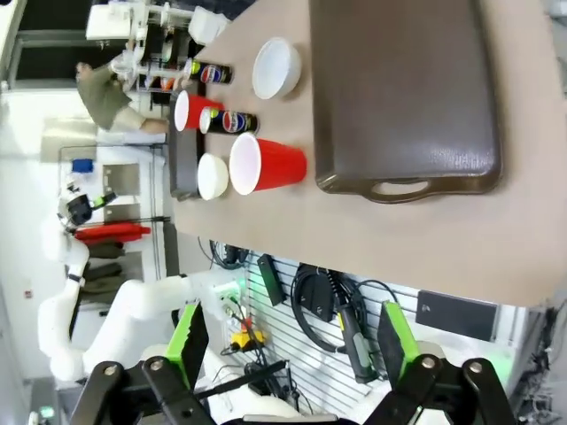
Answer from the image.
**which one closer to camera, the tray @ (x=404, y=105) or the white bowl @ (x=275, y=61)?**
the tray

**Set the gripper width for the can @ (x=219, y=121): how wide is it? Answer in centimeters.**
4.7 centimetres

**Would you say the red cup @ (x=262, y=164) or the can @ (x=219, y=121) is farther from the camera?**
the can

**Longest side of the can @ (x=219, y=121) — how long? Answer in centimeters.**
12.5 centimetres

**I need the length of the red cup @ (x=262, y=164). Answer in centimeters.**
12.7 centimetres

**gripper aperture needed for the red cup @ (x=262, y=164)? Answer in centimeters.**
8.0 centimetres

